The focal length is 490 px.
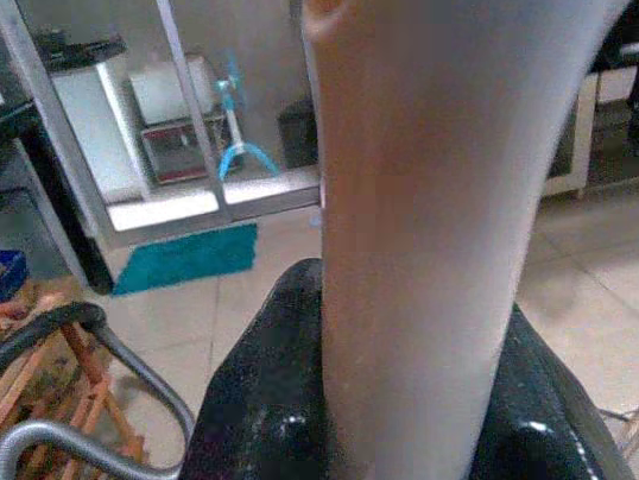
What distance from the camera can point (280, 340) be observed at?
0.064 m

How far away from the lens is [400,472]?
0.193 ft

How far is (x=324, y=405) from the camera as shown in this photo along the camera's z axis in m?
0.058

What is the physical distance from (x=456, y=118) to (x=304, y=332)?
1.29 inches

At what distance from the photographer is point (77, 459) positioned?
2.465 feet

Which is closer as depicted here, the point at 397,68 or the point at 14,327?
the point at 397,68

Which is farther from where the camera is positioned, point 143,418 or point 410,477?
point 143,418

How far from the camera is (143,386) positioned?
1.183 m

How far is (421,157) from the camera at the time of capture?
5.2cm

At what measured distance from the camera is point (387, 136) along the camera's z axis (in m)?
0.051

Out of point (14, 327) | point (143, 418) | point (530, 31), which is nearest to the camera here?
point (530, 31)

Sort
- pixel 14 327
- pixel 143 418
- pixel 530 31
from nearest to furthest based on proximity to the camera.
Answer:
pixel 530 31 → pixel 14 327 → pixel 143 418

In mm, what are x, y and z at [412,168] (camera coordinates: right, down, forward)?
(10, -8, 53)

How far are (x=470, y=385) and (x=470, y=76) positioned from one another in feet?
0.110

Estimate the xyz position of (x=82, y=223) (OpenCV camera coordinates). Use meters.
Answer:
(-0.702, -0.048, 1.457)

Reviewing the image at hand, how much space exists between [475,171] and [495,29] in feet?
0.052

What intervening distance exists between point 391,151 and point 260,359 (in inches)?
1.27

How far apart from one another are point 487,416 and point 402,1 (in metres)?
0.045

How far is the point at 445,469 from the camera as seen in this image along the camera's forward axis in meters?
0.057

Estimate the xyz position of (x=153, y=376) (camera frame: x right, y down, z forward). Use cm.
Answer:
(-37.5, 30.9, 111.3)

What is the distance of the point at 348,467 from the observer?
0.203ft

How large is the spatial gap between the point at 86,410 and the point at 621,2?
970 millimetres
